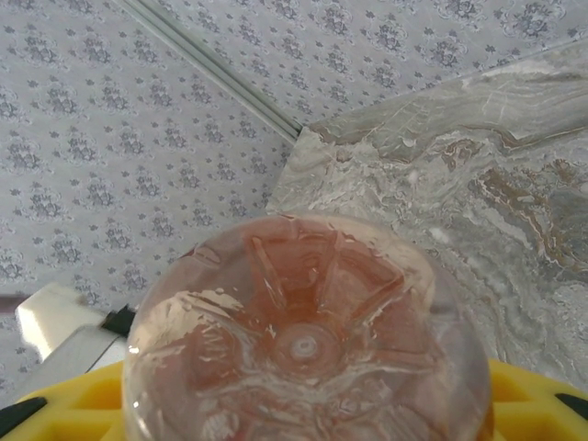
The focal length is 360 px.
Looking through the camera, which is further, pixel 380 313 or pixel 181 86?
pixel 181 86

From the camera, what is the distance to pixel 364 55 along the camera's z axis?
592 millimetres

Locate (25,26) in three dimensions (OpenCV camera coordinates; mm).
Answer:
(-449, -324, 592)

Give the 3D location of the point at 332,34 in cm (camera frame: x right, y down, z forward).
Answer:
(6.0, -30.3, 58.0)

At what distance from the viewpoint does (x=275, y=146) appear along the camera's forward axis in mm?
882

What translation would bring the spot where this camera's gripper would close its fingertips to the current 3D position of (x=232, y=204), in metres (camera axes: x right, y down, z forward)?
(-0.143, -0.073, 0.725)

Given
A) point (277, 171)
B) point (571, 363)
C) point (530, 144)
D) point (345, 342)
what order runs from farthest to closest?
point (277, 171)
point (530, 144)
point (571, 363)
point (345, 342)

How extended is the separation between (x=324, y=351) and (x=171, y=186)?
0.724 meters

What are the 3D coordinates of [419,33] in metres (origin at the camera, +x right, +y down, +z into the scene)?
(0.179, -0.270, 0.512)

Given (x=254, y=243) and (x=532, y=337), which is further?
(x=532, y=337)

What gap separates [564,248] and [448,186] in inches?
6.07

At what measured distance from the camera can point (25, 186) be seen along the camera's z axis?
0.594m

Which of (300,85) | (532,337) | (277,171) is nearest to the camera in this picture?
(532,337)

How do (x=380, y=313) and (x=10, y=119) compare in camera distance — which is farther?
(x=10, y=119)

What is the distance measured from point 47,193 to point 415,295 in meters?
0.707

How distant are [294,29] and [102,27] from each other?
361mm

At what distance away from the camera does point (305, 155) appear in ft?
2.525

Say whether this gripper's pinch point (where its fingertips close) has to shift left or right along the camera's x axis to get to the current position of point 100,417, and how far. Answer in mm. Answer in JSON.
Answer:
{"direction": "left", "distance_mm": 33}

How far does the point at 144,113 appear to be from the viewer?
70.3 centimetres

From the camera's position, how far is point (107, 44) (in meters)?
0.663

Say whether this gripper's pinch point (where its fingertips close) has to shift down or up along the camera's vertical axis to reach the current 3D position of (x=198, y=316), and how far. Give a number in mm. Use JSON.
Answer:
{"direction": "up", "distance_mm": 17}

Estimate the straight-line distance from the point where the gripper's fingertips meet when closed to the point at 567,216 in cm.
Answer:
35.1

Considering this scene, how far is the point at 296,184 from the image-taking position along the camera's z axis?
741 mm

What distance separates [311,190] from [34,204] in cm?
48.2

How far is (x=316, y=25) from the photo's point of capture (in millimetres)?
574

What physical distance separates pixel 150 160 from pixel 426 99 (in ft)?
1.714

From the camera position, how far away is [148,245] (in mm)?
712
